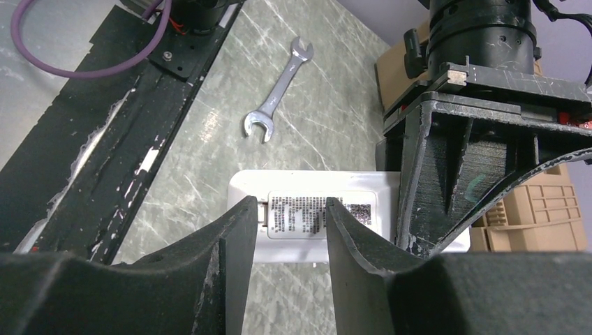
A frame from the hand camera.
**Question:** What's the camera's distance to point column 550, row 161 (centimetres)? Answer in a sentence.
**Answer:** Point column 550, row 161 sits about 14.7cm away.

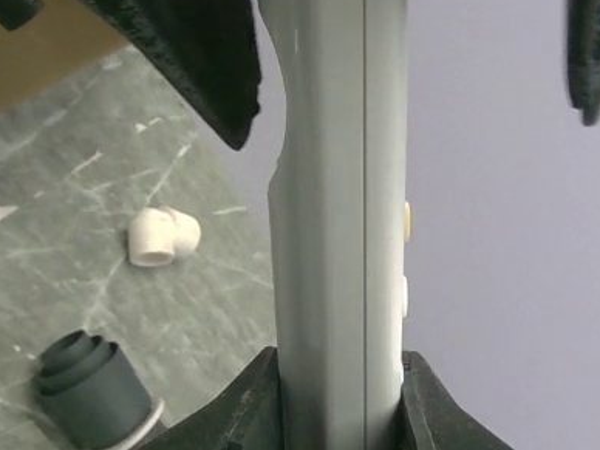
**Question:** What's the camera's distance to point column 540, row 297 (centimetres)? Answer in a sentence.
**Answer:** Point column 540, row 297 sits about 69.4cm away.

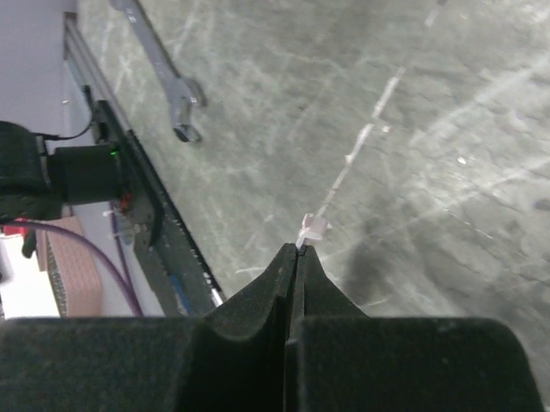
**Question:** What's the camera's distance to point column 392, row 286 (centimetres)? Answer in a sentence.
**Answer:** Point column 392, row 286 sits about 16.6cm away.

